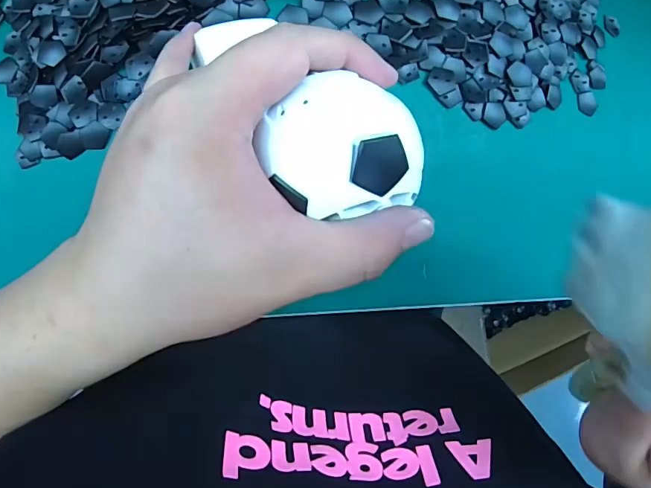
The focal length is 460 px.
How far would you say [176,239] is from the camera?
0.126 m

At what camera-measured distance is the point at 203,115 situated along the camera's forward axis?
121 mm

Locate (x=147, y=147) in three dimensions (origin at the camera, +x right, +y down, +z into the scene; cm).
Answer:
(-5.1, -3.0, 12.4)

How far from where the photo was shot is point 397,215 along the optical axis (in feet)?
0.486

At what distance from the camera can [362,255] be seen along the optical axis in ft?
0.469

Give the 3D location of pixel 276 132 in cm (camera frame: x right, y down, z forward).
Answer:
(-1.4, -3.5, 13.8)

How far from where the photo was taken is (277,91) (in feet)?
0.443

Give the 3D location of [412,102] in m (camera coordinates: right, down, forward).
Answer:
(0.058, -0.093, 0.287)

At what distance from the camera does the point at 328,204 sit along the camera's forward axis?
14.0cm

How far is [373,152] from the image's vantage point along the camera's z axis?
5.16 inches

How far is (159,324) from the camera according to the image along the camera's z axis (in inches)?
5.45

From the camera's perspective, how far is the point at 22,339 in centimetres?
14.3
